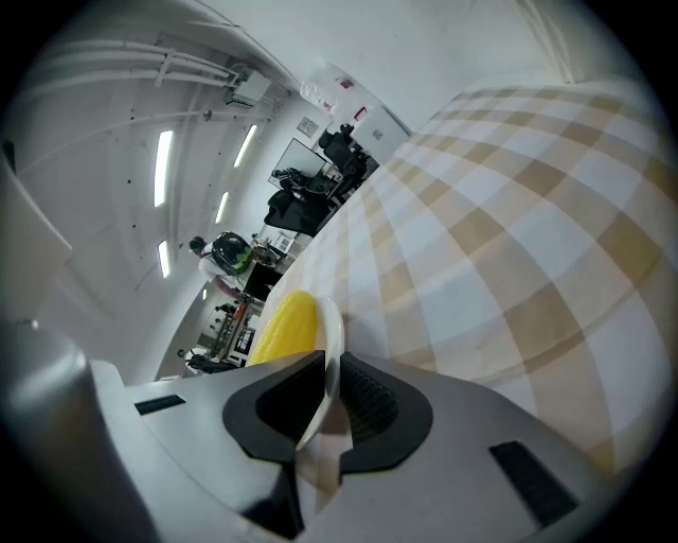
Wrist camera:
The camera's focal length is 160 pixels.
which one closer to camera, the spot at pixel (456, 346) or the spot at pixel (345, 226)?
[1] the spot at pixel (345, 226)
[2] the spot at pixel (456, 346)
2
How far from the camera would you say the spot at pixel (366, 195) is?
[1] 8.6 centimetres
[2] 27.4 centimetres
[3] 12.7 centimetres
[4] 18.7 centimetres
2
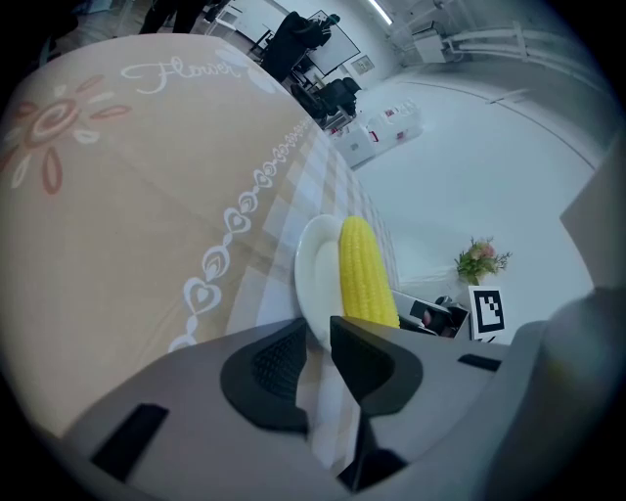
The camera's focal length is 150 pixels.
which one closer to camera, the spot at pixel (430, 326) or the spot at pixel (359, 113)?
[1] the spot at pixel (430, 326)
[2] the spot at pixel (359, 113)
1
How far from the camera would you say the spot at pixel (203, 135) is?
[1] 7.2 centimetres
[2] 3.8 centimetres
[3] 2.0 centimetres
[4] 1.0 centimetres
1
